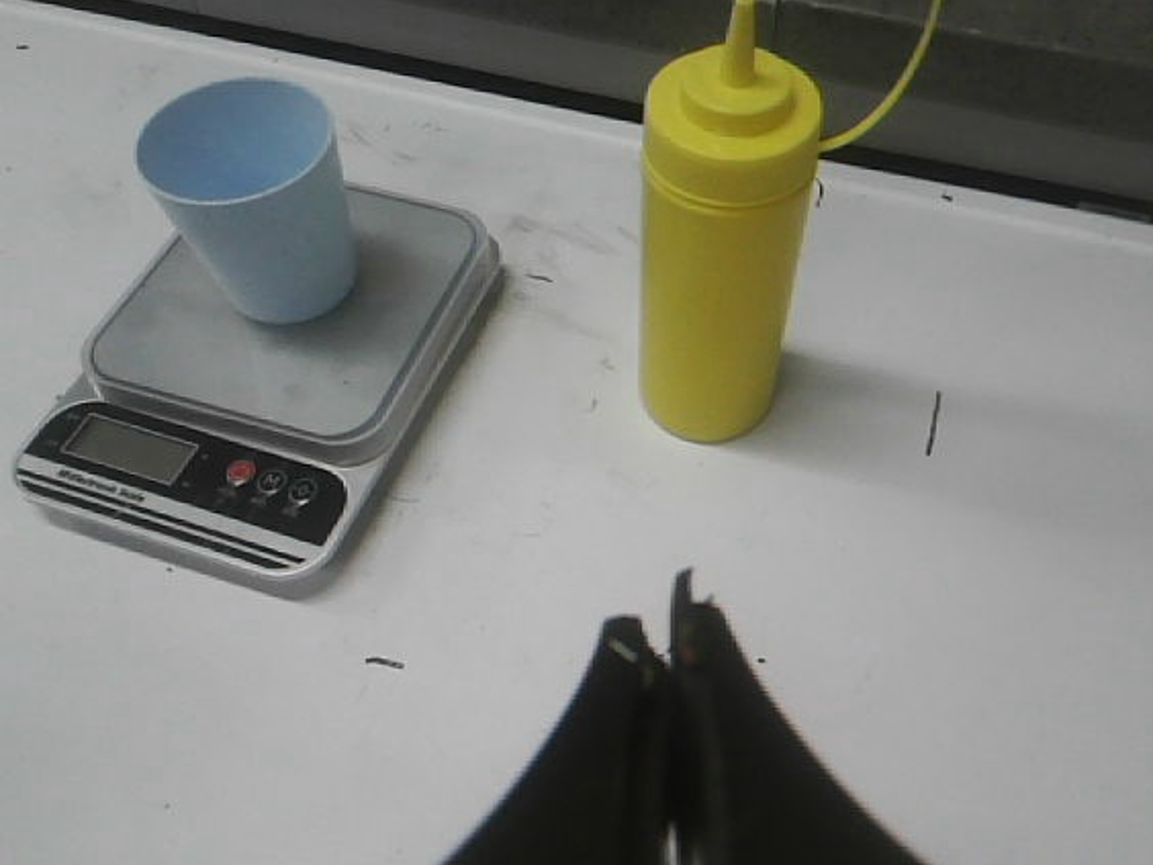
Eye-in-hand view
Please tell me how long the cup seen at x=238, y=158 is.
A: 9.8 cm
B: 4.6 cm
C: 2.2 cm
A: 9.8 cm
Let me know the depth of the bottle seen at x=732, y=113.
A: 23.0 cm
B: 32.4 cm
B: 32.4 cm
